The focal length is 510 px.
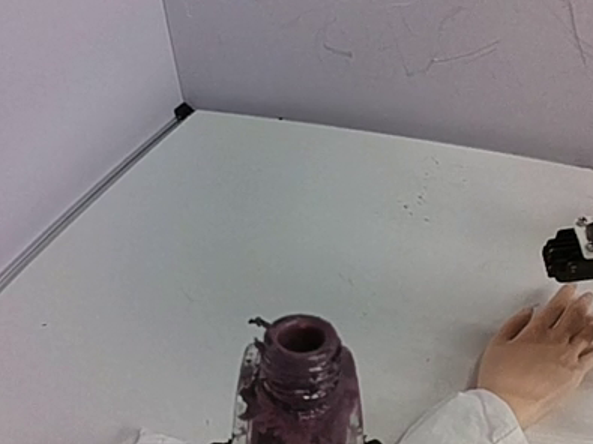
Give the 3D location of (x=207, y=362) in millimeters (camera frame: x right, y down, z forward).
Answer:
(-81, 129, 454)

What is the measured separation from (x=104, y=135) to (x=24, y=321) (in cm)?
33.5

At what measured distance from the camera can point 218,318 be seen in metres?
0.495

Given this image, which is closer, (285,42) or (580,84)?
(580,84)

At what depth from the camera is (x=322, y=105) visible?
2.598 feet

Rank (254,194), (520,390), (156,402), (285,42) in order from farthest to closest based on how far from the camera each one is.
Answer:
1. (285,42)
2. (254,194)
3. (156,402)
4. (520,390)

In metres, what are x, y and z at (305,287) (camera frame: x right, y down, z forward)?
(0.009, 0.066, 0.515)

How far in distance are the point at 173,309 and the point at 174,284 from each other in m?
0.036

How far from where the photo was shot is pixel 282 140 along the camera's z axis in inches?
29.31

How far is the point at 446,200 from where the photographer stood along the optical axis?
59.9 cm

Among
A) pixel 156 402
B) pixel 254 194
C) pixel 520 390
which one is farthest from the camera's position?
pixel 254 194

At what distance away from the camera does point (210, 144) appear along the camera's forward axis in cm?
75.8

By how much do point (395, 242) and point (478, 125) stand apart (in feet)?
0.874

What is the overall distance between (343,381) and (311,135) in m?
0.680

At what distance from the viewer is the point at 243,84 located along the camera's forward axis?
82.9cm

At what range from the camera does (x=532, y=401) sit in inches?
13.61

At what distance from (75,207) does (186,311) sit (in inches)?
11.55

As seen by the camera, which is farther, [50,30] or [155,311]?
[50,30]

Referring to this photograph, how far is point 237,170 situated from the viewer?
0.699 metres

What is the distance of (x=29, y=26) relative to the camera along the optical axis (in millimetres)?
561

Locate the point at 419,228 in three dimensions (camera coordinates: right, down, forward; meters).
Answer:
(0.138, 0.008, 0.563)

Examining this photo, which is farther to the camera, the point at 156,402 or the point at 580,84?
the point at 580,84

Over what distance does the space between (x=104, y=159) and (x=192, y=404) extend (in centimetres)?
46.6
